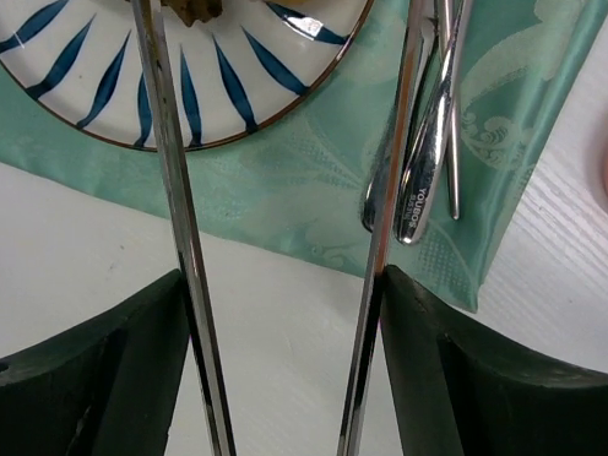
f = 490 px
Determine whether the spot at pixel (488, 260) is positioned at a distance of less than 6 inches from the camera. True or false? false
Estimate the distance from the camera to the spot at pixel (466, 319). I need it in inches. Leave out the unit. 3.9
From the camera, how far is the spot at pixel (438, 90) in inches? Leave out the unit. 8.0
Judging from the image, how far is the spot at pixel (466, 319) from the spot at pixel (378, 117) in inches? Leave out the unit. 5.3
Distance, the spot at pixel (397, 186) to the spot at pixel (412, 74) in inches? Leave out the unit. 1.9
From where this photo was taken, how far away is the spot at pixel (397, 186) in inches? Leave out the unit. 8.6
How much distance separates the camera from the spot at pixel (378, 117) in inches? Leave out the unit. 8.5
